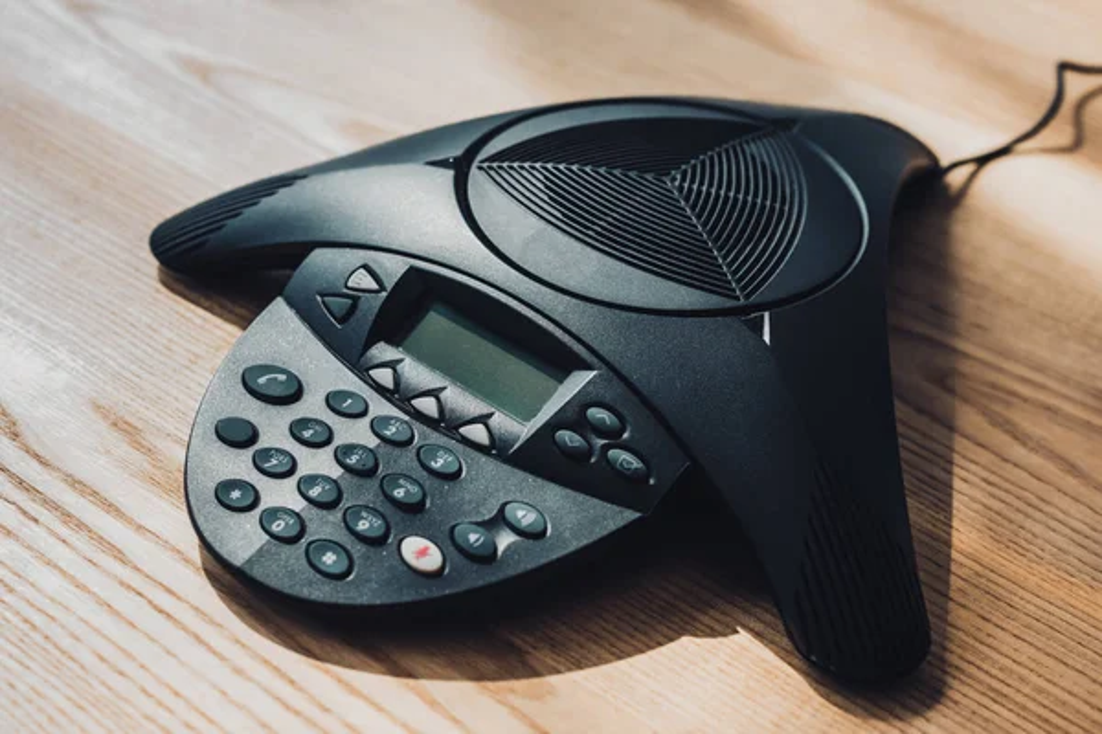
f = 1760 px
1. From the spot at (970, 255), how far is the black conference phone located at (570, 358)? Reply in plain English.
That's roughly 26.2 centimeters.
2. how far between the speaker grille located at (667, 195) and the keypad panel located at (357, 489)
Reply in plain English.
Just about 18.3 centimeters.
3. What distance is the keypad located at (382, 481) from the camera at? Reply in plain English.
About 62.1 centimeters.
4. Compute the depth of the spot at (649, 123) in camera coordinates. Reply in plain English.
The spot at (649, 123) sits about 76.0 centimeters away.
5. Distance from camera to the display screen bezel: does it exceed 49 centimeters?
Yes
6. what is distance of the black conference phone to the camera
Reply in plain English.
Maybe 64.9 centimeters.
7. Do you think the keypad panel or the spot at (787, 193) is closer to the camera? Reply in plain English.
The keypad panel is nearer.
